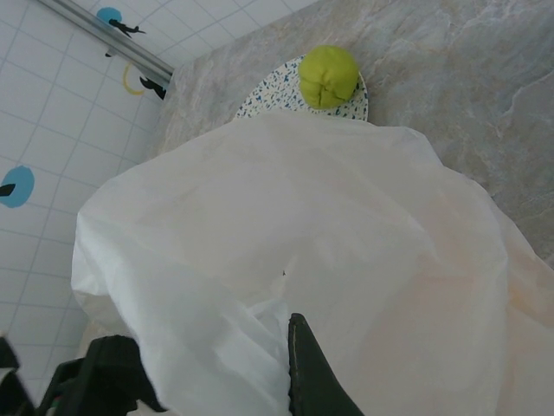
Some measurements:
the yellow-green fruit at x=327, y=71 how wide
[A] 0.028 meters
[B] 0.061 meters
[B] 0.061 meters

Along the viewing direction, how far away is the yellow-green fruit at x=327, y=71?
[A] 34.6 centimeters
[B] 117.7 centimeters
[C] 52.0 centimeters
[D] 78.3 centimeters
[A] 34.6 centimeters

